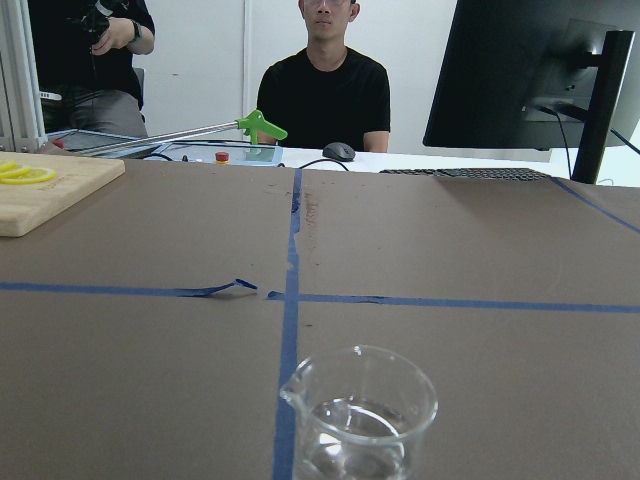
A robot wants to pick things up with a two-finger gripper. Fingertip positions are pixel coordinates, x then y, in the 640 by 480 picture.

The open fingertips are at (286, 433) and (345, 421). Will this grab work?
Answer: Yes

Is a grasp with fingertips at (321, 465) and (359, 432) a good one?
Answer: Yes

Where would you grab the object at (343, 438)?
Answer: [[339, 477], [355, 432]]

